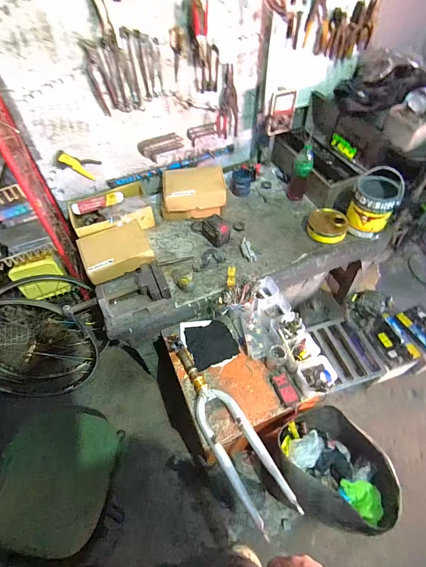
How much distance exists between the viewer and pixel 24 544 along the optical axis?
0.924 metres

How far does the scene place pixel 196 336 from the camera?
3.857 feet

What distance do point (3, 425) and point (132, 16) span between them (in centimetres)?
174.6

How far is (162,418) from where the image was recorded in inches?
55.75

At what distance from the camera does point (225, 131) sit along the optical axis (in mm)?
1438

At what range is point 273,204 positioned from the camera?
149.6 cm

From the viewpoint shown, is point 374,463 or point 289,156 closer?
point 374,463

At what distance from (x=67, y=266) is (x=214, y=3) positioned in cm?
116.1

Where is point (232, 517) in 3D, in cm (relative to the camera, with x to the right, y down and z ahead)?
(7.5, 91.0, 120.3)

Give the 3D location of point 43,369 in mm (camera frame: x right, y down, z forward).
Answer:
(-820, 415, 1482)

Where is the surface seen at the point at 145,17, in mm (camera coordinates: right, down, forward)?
(-223, -881, 1008)

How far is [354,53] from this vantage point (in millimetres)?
1402

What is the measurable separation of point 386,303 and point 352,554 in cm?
110.3

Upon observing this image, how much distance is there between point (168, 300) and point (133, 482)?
79.5 centimetres

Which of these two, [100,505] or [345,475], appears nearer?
[100,505]

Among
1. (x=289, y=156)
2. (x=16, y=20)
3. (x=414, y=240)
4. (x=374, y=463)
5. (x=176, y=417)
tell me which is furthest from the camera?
(x=414, y=240)

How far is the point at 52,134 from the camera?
114.9cm

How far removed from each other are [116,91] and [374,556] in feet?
6.486

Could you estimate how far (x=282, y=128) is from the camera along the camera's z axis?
142.2 centimetres

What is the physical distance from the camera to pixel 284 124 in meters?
1.410

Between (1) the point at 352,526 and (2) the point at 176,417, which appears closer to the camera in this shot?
(1) the point at 352,526

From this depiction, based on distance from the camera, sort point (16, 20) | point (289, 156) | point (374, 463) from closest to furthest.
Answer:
1. point (16, 20)
2. point (374, 463)
3. point (289, 156)

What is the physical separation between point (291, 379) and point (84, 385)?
40.87 inches
